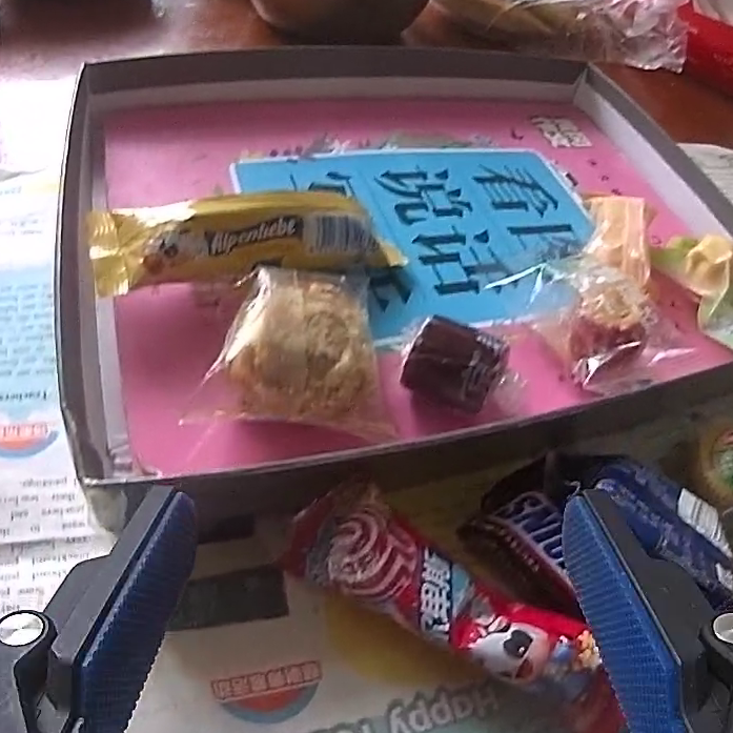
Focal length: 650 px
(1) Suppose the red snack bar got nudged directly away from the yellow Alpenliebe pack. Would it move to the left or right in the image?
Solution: right
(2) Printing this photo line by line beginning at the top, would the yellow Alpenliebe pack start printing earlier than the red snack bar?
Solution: yes
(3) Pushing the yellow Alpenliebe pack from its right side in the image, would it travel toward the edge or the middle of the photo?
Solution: the edge
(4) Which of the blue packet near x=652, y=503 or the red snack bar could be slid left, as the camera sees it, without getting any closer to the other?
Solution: the red snack bar
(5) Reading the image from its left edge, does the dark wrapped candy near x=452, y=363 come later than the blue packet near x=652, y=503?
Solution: no
